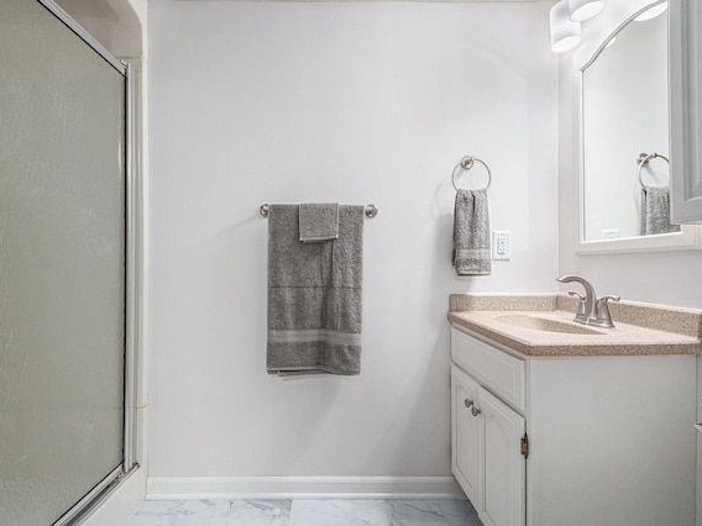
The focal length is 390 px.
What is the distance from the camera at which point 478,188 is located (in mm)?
1789

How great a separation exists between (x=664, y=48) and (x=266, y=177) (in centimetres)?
145

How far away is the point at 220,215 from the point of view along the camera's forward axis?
172cm

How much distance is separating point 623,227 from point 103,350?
6.43 feet

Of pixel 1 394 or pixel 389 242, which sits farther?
pixel 389 242

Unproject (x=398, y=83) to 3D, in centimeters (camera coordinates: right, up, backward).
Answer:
(21, 81, -176)

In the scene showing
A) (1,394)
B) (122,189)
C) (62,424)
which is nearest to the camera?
(1,394)

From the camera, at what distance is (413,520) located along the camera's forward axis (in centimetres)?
157

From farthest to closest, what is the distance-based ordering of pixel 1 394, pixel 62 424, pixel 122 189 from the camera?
pixel 122 189 → pixel 62 424 → pixel 1 394

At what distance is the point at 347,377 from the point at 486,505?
695 mm

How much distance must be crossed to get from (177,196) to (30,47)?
729 millimetres

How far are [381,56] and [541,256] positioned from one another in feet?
3.80

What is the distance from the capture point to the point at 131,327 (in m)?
1.61

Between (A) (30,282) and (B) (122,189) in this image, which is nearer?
(A) (30,282)

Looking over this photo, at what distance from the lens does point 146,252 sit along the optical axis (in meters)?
1.67

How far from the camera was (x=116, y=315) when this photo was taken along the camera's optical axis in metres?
1.55

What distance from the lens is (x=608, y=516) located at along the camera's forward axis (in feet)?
3.51

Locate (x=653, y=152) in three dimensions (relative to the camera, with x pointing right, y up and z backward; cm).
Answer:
(95, 35, -128)

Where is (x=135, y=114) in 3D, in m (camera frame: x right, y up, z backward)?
(-0.93, 0.64, -1.63)

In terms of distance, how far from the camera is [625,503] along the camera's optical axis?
107 centimetres

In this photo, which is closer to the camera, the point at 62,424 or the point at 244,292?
the point at 62,424

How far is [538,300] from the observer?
5.86 ft

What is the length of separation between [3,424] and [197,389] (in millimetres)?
793
